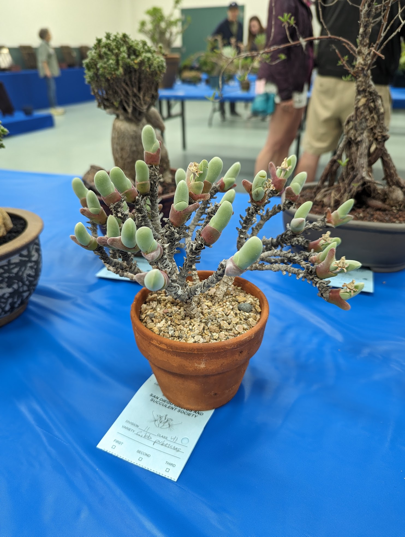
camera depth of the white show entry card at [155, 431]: 40.3 cm.
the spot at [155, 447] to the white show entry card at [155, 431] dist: 1.4 cm.
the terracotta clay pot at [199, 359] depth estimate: 36.2 cm.
